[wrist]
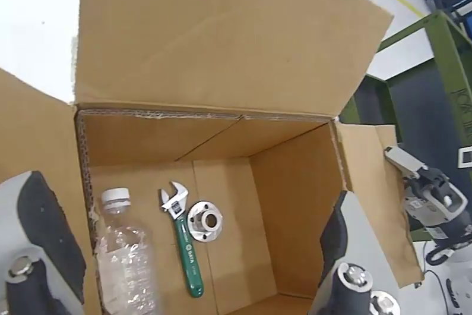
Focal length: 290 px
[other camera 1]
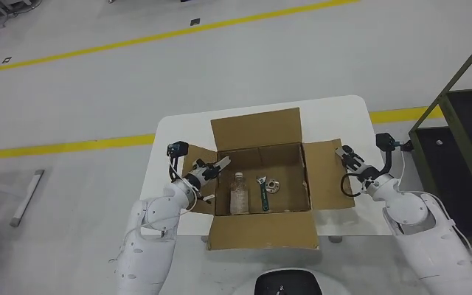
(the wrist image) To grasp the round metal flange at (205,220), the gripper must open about 5.0 centimeters.
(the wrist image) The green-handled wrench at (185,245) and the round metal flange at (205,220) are 4.1 centimeters apart.
